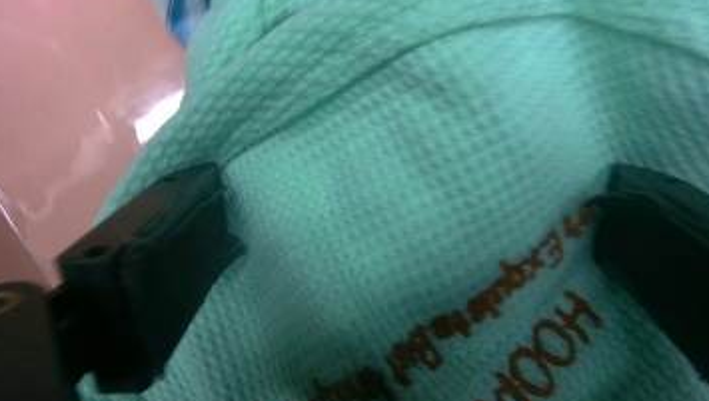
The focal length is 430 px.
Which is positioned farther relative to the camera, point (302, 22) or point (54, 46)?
point (54, 46)

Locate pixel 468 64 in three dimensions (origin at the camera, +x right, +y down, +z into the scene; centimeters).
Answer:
(1.9, -2.2, 7.0)

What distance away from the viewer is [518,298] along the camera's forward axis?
7.4cm

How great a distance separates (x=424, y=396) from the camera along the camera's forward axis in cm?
7.4

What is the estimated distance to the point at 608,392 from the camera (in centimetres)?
7.6

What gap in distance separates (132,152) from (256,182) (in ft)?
0.162

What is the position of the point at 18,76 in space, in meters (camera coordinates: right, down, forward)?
(-0.084, -0.031, 0.111)

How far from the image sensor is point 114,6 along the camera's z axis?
0.352 feet

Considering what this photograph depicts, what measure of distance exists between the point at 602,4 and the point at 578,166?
27mm

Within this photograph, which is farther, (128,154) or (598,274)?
(128,154)

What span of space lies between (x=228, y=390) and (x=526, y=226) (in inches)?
2.45

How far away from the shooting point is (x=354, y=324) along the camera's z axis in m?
0.073

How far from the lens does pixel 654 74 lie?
0.069 m

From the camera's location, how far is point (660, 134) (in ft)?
0.234

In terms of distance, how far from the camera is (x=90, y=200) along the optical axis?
113 mm

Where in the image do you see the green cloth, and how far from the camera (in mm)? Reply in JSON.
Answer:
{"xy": [426, 152], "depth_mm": 71}

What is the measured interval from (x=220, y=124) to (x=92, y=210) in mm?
58
